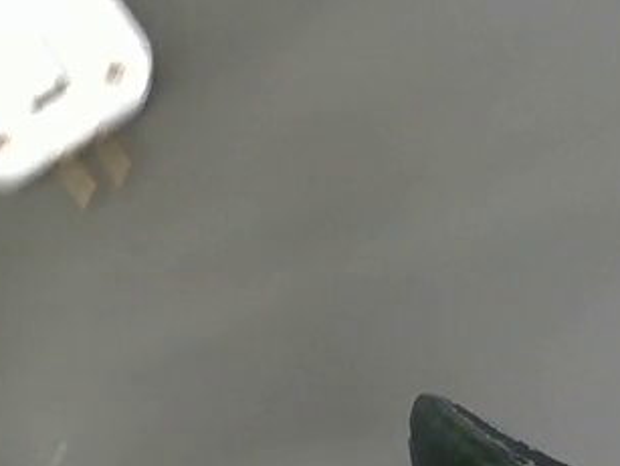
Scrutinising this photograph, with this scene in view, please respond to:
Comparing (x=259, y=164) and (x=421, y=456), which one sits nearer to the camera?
(x=421, y=456)

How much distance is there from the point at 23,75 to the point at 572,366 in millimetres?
192

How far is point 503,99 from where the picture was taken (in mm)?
274

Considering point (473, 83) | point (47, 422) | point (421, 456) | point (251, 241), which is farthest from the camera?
point (473, 83)

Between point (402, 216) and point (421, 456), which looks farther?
point (402, 216)

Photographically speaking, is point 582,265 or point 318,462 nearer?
point 318,462

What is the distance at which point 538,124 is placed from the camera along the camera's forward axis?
0.27 m

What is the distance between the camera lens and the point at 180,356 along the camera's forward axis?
23.8cm

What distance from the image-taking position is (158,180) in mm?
247

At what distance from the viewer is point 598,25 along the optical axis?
28.5 cm

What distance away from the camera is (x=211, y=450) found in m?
0.23

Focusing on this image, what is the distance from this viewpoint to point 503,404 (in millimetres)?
254

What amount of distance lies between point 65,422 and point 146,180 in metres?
0.08

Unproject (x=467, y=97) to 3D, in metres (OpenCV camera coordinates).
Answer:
(0.050, -0.043, 0.271)

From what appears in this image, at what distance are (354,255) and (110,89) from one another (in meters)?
0.09

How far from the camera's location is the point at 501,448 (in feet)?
0.39

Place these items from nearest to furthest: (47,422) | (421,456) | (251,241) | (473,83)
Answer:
(421,456), (47,422), (251,241), (473,83)

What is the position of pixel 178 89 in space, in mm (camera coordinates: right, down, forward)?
(-42, -45, 254)

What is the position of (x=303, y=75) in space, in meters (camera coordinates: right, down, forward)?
(-0.003, -0.050, 0.263)

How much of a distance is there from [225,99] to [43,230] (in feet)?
0.23

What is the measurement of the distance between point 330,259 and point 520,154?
0.235ft

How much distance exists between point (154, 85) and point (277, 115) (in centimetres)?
4.0

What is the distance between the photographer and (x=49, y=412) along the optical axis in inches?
8.95
